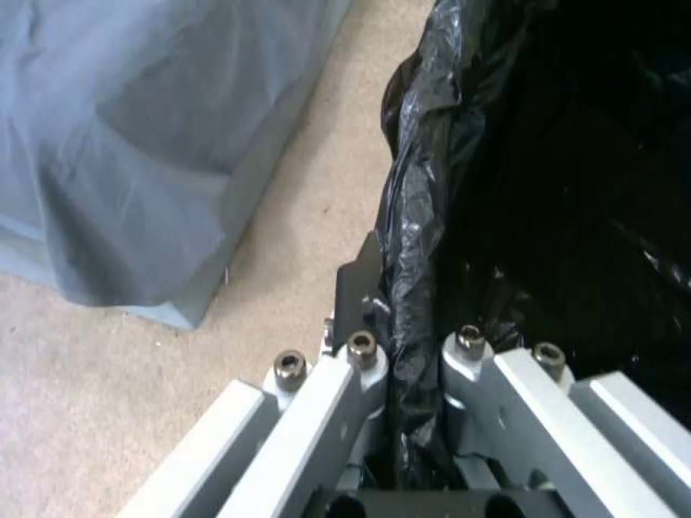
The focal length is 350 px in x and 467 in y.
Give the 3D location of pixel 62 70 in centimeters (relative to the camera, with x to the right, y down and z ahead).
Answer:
(-26.5, -13.4, 32.5)

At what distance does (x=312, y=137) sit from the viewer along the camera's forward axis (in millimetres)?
669

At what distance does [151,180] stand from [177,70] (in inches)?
4.06

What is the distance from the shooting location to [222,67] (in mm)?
440

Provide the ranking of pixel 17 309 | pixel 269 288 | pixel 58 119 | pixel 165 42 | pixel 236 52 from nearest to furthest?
pixel 58 119
pixel 165 42
pixel 236 52
pixel 269 288
pixel 17 309

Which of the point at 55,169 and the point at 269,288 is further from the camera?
the point at 269,288

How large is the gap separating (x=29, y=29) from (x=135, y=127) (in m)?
0.192

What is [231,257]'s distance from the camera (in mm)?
571

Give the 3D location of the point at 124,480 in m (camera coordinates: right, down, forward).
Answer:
(-0.282, 0.207, 0.442)

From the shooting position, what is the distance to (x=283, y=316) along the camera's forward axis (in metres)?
0.495

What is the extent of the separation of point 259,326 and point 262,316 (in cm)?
1.2

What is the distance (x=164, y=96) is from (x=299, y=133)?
0.339 m

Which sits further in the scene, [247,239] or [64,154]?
[247,239]

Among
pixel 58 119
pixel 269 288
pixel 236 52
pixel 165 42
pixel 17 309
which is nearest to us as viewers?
pixel 58 119

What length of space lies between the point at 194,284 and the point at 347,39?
1.805ft

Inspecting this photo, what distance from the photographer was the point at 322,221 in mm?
560

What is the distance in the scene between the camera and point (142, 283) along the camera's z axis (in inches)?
15.33

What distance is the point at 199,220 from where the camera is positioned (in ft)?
1.235

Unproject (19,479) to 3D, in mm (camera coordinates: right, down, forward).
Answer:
(-455, 225, 486)

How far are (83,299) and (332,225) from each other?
0.322 m

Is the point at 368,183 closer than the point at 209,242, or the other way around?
the point at 209,242

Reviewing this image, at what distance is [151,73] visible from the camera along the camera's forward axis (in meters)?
0.355

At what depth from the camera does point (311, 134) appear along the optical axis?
675 millimetres
